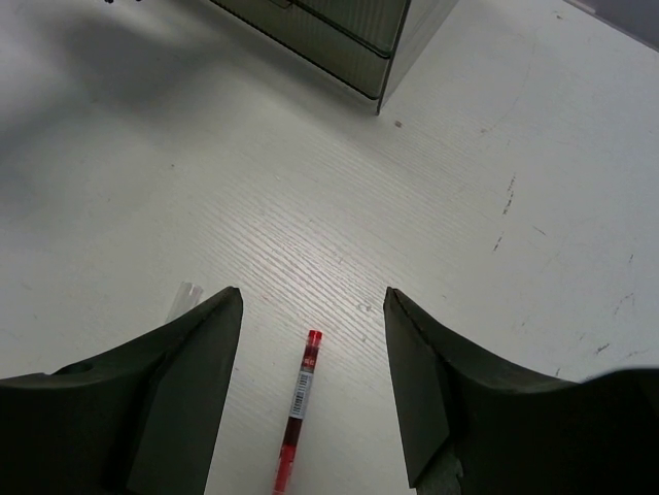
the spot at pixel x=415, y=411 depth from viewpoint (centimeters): 10.2
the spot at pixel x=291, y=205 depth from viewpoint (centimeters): 31.3
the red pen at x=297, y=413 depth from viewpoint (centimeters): 26.6
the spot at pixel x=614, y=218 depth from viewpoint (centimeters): 32.7
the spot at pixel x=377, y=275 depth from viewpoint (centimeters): 30.1
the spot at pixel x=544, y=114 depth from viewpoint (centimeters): 35.2
